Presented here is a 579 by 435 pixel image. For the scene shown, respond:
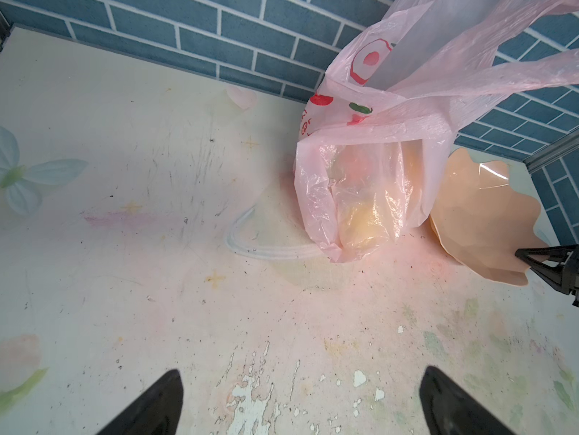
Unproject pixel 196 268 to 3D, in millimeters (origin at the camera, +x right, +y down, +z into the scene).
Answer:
(-121, 64, 322)

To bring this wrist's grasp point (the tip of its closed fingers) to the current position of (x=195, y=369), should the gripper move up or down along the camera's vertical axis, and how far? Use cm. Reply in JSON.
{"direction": "down", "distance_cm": 10.6}

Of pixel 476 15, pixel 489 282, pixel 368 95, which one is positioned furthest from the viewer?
pixel 489 282

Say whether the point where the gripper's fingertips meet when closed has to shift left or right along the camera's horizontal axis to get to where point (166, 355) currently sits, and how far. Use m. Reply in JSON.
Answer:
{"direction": "left", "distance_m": 0.143}

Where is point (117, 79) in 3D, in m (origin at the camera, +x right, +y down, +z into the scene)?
(-0.265, -0.198, 0.408)

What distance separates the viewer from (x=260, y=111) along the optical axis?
465 mm

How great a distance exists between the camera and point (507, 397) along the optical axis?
37.0 centimetres

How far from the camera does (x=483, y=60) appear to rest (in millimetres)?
246

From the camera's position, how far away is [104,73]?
0.406m

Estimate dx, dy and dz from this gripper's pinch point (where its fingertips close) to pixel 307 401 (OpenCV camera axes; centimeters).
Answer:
(1.9, 15.8, 20.1)

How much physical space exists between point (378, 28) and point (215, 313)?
0.354m

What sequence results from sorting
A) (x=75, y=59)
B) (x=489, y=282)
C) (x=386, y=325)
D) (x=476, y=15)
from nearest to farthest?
(x=476, y=15)
(x=386, y=325)
(x=75, y=59)
(x=489, y=282)

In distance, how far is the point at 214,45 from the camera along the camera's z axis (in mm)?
447

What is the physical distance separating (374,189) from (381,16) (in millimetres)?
283

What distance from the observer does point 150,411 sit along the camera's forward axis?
2.79 inches

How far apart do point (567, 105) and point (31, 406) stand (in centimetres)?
104.4

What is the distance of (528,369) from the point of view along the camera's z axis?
40.6cm

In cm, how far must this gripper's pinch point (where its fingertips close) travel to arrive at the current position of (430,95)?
24.3

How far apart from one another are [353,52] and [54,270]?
0.399 metres

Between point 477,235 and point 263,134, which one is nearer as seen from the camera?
point 263,134

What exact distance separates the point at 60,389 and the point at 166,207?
20.9 cm

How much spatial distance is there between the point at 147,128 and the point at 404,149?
37.4cm

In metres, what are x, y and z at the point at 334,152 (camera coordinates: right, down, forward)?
(0.058, -0.077, 0.320)

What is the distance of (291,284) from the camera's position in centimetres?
34.7

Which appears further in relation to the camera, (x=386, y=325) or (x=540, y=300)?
(x=540, y=300)

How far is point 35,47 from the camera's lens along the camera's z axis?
390 millimetres
